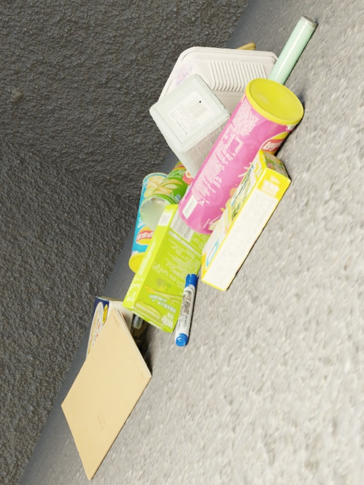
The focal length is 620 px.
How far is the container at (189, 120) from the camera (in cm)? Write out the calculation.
Opposite edges: (150, 106), (199, 169)
Actual span across the line of sight ≈ 10.4 cm
Span in the image = √((199 − 150)² + (169 − 106)²) = 80 px
Depth = focal length × actual span ÷ span in the image = 620 × 10.4 ÷ 80 = 80.6 cm
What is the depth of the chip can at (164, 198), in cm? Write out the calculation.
Opposite edges: (187, 171), (143, 222)
Actual span across the line of sight ≈ 12.6 cm
Span in the image = √((187 − 143)² + (222 − 171)²) = 67 px
Depth = focal length × actual span ÷ span in the image = 620 × 12.6 ÷ 67 = 116.6 cm
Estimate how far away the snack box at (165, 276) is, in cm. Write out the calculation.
Opposite edges: (177, 205), (131, 311)
Actual span across the line of sight ≈ 15.8 cm
Span in the image = √((177 − 131)² + (311 − 205)²) = 116 px
Depth = focal length × actual span ÷ span in the image = 620 × 15.8 ÷ 116 = 84.4 cm
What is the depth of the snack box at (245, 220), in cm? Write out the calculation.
Opposite edges: (280, 159), (205, 283)
Actual span across the line of sight ≈ 15.6 cm
Span in the image = √((280 − 205)² + (283 − 159)²) = 145 px
Depth = focal length × actual span ÷ span in the image = 620 × 15.6 ÷ 145 = 66.7 cm
